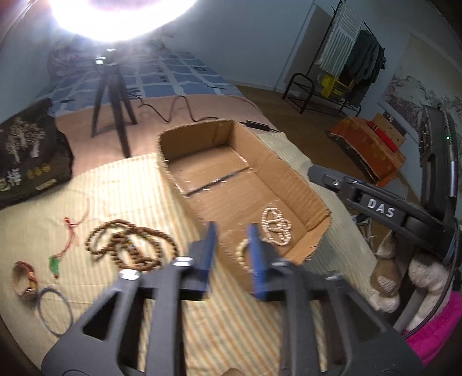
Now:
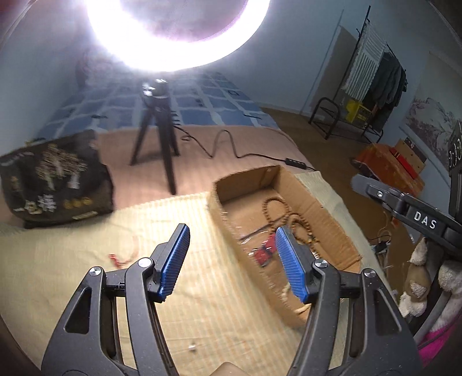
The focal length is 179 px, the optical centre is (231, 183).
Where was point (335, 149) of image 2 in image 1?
[311, 123]
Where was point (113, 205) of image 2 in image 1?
[71, 173]
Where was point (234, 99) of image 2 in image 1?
[199, 74]
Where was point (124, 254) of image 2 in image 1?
[76, 217]
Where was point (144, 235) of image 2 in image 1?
[95, 196]
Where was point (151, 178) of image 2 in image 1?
[108, 145]
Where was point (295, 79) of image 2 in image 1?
[267, 56]
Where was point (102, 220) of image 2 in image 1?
[61, 187]
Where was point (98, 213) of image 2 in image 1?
[57, 181]
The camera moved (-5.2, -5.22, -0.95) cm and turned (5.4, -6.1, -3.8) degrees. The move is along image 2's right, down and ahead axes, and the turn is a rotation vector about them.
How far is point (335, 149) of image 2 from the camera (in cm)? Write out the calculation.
Match in image 1: (311, 123)
Lens distortion: too large to triangulate
Depth ≈ 152.9 cm
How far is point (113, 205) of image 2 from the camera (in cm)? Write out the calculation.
Match in image 1: (71, 173)
Lens distortion: too large to triangulate
Depth ≈ 25.4 cm
